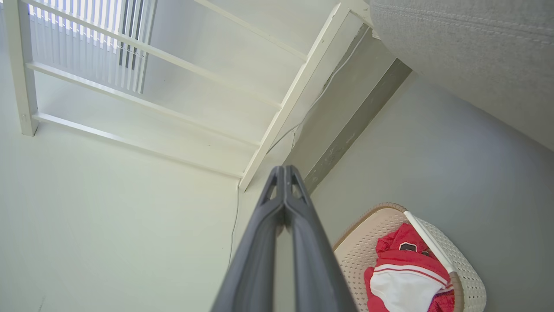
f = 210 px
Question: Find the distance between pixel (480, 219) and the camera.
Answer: Around 0.373 meters

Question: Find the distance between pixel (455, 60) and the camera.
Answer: Around 0.227 meters

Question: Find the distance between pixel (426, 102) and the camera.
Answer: Around 0.550 meters

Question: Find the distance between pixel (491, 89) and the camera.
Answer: Around 0.207 meters

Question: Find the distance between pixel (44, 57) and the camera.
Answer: Around 0.710 meters

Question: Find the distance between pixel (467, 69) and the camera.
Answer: Around 0.218 meters

